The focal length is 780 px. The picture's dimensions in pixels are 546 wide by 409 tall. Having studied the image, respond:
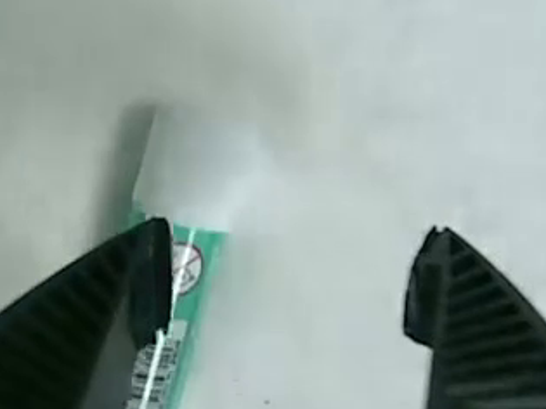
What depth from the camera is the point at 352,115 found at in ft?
0.545

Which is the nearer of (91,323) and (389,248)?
(91,323)

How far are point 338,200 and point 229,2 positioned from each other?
0.048 meters

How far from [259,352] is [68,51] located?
0.076 meters

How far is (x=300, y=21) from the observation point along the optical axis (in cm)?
16.2

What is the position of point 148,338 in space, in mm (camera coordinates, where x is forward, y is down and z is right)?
(128, 22, -20)

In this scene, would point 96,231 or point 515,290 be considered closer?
point 515,290

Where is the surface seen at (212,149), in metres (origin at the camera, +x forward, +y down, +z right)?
(0.162, -0.011, -0.013)

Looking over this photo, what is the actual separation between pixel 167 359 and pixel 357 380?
4.6 cm

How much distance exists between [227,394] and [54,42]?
0.275ft

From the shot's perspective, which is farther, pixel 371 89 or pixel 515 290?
pixel 371 89

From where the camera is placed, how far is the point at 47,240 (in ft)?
0.537

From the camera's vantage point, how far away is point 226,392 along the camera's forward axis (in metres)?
0.173

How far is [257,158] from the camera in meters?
0.165

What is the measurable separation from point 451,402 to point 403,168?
0.084 meters

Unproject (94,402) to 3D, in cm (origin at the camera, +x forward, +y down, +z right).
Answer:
(9.7, 2.4, -2.2)

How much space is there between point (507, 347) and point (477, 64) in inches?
3.26

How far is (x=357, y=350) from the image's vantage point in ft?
0.573

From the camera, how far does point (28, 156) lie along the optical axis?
0.526 ft

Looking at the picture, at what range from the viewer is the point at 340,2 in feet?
0.531

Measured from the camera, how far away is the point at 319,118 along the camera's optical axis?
0.543 ft
